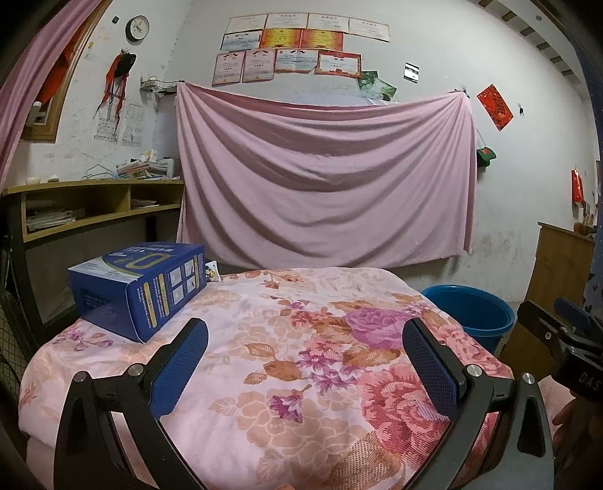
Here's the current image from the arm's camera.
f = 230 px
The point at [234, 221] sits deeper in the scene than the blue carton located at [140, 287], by 39.7 inches.
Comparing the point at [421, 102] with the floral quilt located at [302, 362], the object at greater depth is the point at [421, 102].
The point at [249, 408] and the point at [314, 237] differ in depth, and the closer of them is the point at [249, 408].
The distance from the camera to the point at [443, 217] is 47.6 inches.
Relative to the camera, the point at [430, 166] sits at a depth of 45.7 inches.
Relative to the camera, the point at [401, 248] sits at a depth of 49.6 inches.
